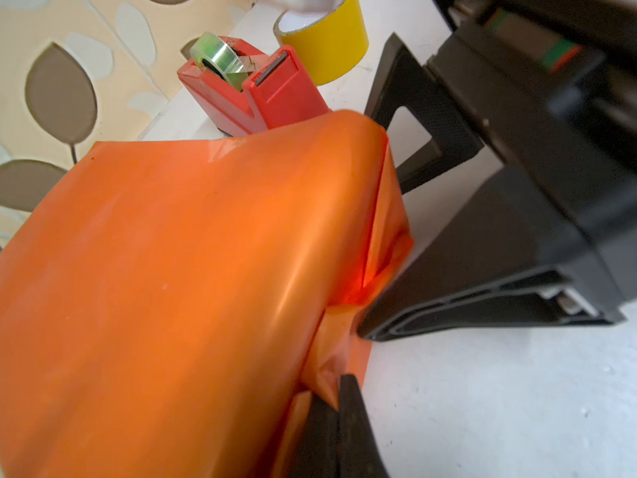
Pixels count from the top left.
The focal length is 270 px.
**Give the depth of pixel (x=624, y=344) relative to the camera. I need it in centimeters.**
9.2

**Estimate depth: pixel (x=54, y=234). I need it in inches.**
7.8

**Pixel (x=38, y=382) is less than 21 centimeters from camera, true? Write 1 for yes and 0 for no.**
1

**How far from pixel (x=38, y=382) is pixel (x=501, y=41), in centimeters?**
20.2

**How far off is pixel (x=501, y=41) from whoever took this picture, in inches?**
2.9

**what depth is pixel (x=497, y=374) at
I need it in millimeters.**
106

